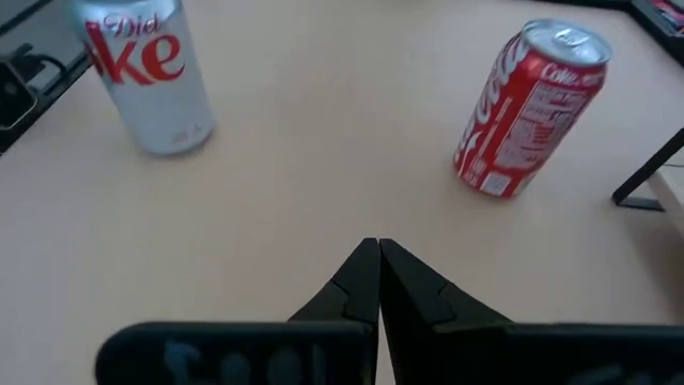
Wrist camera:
Between point 271,105 and the red can, which is further from where the shot was taken? Use a full sentence.

For the red can versus point 271,105, the deeper object is point 271,105.

